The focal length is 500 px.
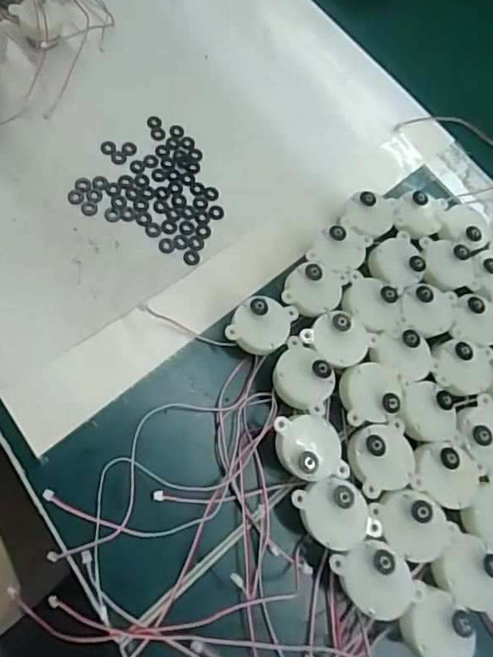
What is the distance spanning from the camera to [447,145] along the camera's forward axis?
406mm

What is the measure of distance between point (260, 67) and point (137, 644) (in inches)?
15.26

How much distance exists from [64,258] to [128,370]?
79 mm

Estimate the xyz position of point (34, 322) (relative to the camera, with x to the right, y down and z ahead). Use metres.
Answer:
(-0.126, -0.004, 0.283)

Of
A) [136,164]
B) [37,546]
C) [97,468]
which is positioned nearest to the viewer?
[97,468]

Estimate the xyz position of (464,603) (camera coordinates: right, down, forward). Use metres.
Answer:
(0.101, 0.128, 0.300)

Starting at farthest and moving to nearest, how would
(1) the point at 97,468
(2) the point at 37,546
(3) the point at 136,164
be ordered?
(2) the point at 37,546 → (3) the point at 136,164 → (1) the point at 97,468

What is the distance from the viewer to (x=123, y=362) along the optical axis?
297 mm

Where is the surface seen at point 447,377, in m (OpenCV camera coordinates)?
(0.113, 0.023, 0.327)

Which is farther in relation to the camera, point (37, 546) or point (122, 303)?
point (37, 546)

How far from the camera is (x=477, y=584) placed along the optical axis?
11.93 inches

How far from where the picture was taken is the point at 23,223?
0.29 metres

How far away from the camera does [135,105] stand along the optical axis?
331 millimetres

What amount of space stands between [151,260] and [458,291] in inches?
7.82

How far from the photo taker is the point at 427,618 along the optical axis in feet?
0.96

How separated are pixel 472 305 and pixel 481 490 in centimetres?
10.4

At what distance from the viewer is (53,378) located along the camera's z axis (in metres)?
0.28

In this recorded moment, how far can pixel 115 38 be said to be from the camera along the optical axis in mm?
339

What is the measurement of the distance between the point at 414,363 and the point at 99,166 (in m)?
0.23

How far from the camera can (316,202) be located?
0.35 m

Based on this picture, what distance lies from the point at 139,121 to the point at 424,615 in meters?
0.33

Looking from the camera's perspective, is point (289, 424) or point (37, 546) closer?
point (289, 424)

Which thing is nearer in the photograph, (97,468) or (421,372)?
(97,468)
